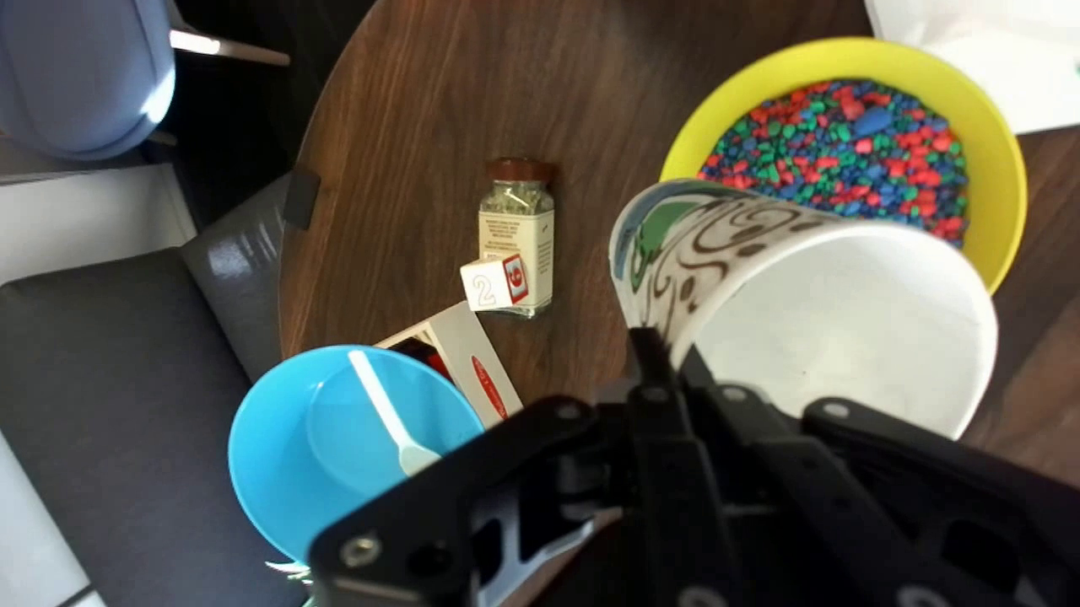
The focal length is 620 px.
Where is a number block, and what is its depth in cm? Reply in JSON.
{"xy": [493, 276], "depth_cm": 39.0}
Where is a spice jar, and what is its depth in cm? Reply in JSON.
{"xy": [519, 203], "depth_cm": 40.6}
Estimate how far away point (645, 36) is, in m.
0.391
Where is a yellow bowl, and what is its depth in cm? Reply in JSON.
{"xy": [838, 57], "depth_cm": 31.3}
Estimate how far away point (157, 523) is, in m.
1.301
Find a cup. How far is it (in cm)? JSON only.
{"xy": [827, 304], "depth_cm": 20.4}
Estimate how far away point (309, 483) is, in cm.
46.2
